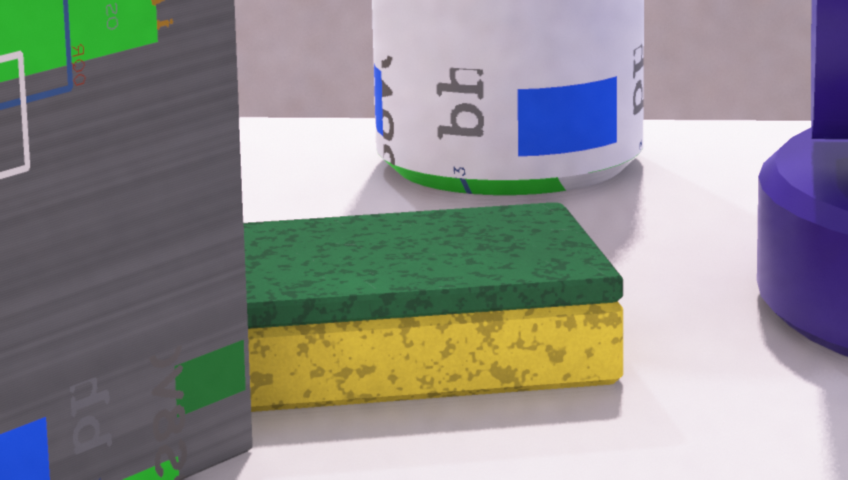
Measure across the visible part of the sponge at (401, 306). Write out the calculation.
Physical span: about 8.4 cm
Endpoints: (247, 317), (622, 292)
Span in the image = sqrt((622 - 247)^2 + (317 - 292)^2) = 376 px
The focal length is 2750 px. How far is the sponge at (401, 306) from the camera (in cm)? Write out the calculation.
Depth = focal length * physical span / span in the image = 2750 * 8.4 / 376 = 61.4 cm
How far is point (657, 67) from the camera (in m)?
1.217
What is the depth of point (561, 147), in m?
0.770
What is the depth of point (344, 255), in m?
0.635
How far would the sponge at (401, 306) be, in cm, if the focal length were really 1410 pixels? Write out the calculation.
Depth = focal length * physical span / span in the image = 1410 * 8.4 / 376 = 31.5 cm
